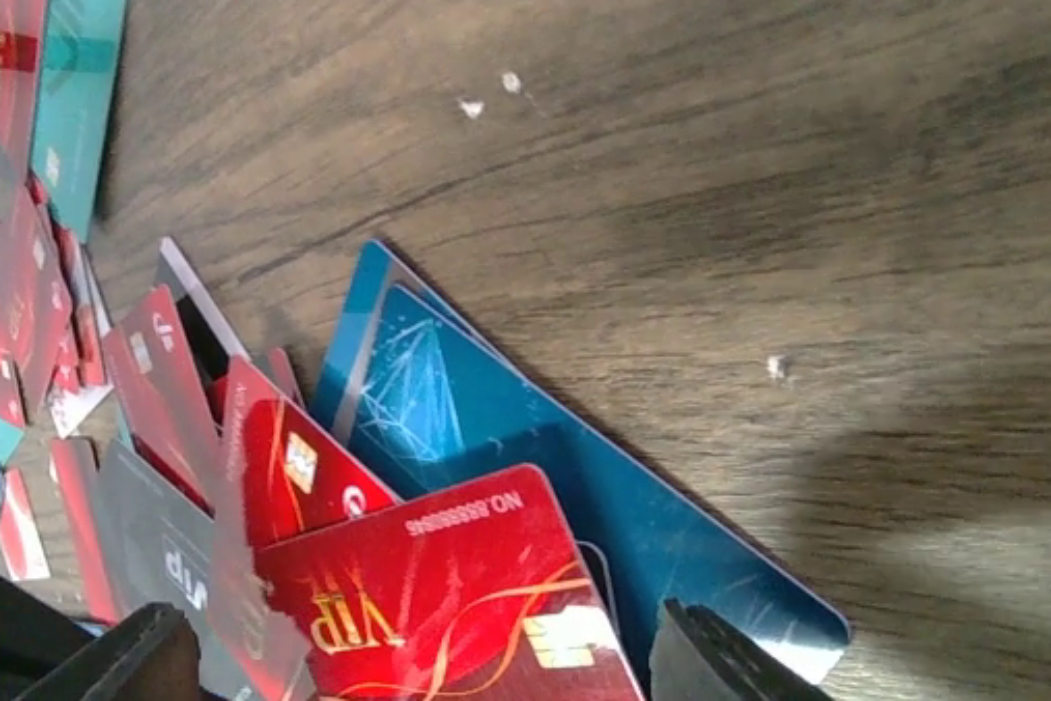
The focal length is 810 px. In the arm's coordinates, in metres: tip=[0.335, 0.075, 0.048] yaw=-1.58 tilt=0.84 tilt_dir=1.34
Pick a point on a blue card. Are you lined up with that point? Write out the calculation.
Blue card: pixel (583, 486)
Where the gripper would land, going straight down: (579, 567)
Error right in the image ≈ -0.004 m
Error up in the image ≈ 0.010 m
Image right, in the arm's axes = (cos(yaw), sin(yaw)) = (cos(-1.58), sin(-1.58)) = (-0.009, -1.000)
Image up, in the arm's axes = (-sin(yaw), cos(yaw)) = (1.000, -0.009)
Move = error right * image right + error up * image up = -0.004 * (-0.009, -1.000) + 0.010 * (1.000, -0.009) = (0.010, 0.004) m
New position = tip + move = (0.335, 0.075) + (0.010, 0.004) = (0.345, 0.079) m
Distance to move = sqrt(0.010^2 + 0.004^2) = 0.011 m
Lined up (within 0.02 m)? 0.011 < 0.02, so yes
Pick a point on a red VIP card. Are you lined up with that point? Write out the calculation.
Red VIP card: pixel (440, 641)
Where the gripper would land, going straight down: (579, 567)
Error right in the image ≈ -0.028 m
Error up in the image ≈ -0.025 m
Image right, in the arm's axes = (cos(yaw), sin(yaw)) = (cos(-1.58), sin(-1.58)) = (-0.009, -1.000)
Image up, in the arm's axes = (-sin(yaw), cos(yaw)) = (1.000, -0.009)
Move = error right * image right + error up * image up = -0.028 * (-0.009, -1.000) + (-0.025) * (1.000, -0.009) = (-0.025, 0.028) m
New position = tip + move = (0.335, 0.075) + (-0.025, 0.028) = (0.310, 0.103) m
Distance to move = sqrt((-0.025)^2 + 0.028^2) = 0.038 m
Lined up (within 0.02 m)? 0.038 >= 0.02, so no
